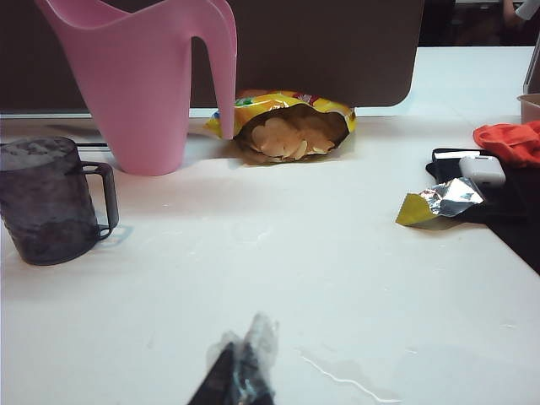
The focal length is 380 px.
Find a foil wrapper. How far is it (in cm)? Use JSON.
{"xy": [449, 198], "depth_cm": 39.5}
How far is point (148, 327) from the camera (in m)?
0.29
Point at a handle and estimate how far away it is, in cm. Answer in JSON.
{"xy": [102, 169], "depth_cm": 35.4}
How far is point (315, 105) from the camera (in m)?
0.56
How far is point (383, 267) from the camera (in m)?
0.35
